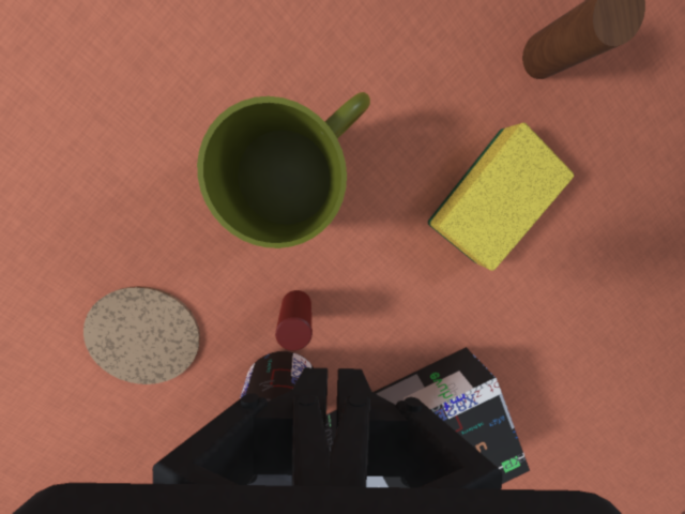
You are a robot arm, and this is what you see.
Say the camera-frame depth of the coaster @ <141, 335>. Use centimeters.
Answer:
~25.2 centimeters.
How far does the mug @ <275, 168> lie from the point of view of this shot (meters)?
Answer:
~0.232 meters.
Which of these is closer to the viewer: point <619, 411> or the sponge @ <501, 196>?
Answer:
The sponge @ <501, 196>.
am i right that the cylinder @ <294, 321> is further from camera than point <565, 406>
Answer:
No.
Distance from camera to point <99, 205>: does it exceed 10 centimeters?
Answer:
Yes.
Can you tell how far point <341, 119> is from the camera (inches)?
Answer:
~6.4 inches.
